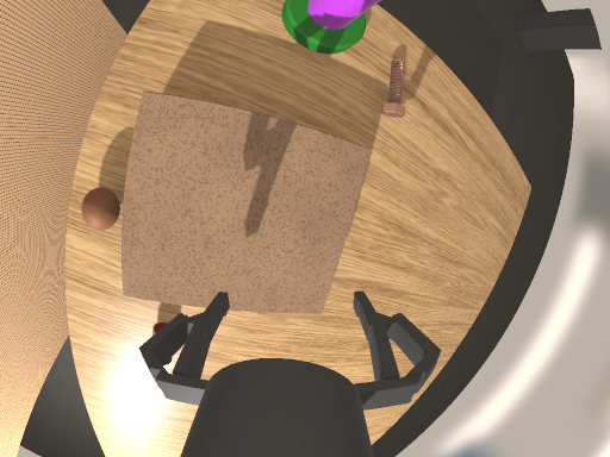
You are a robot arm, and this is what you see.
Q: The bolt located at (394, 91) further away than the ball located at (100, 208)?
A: yes
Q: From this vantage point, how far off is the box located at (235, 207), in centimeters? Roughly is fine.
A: 19
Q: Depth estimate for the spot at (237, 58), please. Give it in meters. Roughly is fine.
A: 0.19
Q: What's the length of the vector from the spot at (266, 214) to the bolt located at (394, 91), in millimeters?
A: 197
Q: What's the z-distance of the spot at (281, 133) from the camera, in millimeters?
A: 185
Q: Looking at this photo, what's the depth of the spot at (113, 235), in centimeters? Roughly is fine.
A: 20
